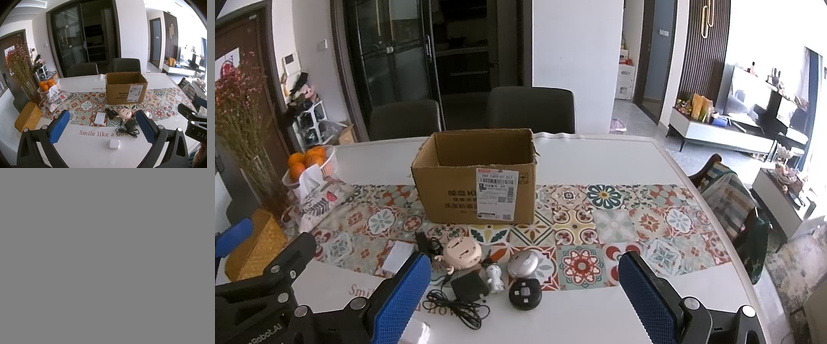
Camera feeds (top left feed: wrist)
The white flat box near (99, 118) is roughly 4.8cm across.
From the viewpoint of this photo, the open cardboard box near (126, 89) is 41.7cm away.
